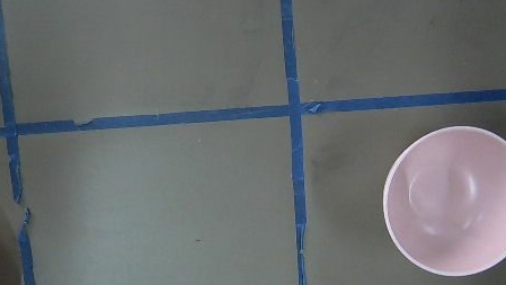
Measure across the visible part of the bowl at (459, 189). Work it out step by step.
Real size ≈ 11.9 cm
Edges: (458, 126), (458, 275)
Size in the image = 275 − 126 = 149 px
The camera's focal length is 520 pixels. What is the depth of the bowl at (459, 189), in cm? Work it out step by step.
Depth = focal length × real size / size in the image = 520 × 11.9 / 149 = 41.5 cm
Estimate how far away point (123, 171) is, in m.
0.452
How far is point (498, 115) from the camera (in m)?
0.459
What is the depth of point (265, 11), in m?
0.440
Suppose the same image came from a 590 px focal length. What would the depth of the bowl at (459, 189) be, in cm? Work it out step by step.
Depth = focal length × real size / size in the image = 590 × 11.9 / 149 = 47.1 cm
